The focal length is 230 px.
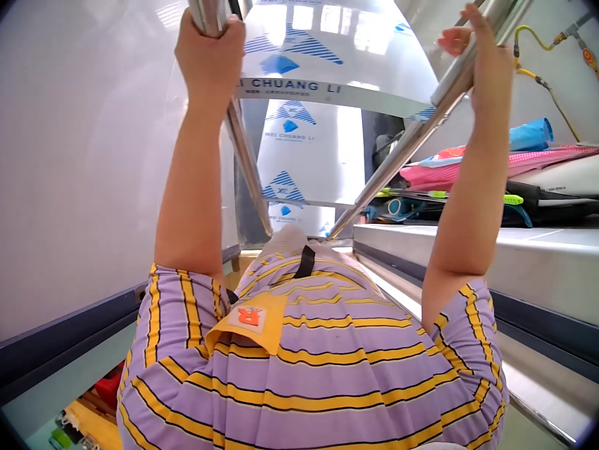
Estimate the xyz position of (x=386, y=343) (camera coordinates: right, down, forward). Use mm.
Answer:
(98, 134, 224)

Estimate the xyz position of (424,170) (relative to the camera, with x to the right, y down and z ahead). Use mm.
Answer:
(529, -225, 858)

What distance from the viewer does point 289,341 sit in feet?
0.74

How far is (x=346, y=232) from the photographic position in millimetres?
1453

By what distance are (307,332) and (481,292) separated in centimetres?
23.3

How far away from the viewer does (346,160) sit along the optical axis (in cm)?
68.5

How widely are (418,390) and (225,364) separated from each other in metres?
0.19

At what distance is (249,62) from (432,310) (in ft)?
1.35

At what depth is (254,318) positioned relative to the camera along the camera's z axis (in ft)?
0.78

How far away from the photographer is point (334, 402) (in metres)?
0.16

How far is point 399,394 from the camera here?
0.534 feet

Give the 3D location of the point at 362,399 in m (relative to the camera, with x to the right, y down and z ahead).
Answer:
(0.058, 0.162, 0.163)

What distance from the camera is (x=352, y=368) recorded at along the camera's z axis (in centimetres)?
19.7

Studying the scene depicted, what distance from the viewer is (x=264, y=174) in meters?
0.67

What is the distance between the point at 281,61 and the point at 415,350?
385 millimetres

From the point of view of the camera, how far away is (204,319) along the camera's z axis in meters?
0.24
